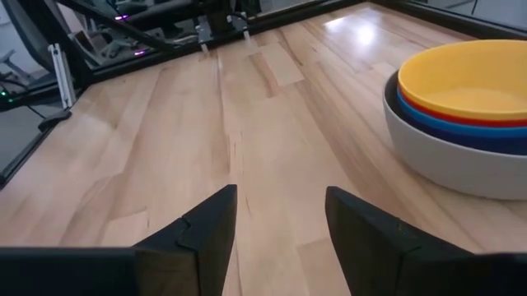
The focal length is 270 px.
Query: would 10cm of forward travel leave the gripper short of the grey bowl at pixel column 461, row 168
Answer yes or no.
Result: No
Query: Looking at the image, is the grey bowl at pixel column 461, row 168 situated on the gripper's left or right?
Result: right
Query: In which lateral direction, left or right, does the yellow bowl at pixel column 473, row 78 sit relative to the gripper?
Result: right
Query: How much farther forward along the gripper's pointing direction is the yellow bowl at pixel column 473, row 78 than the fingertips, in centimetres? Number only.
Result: 14.6
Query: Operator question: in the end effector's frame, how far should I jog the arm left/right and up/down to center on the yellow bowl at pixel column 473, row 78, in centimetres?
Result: right 17.8 and up 3.2
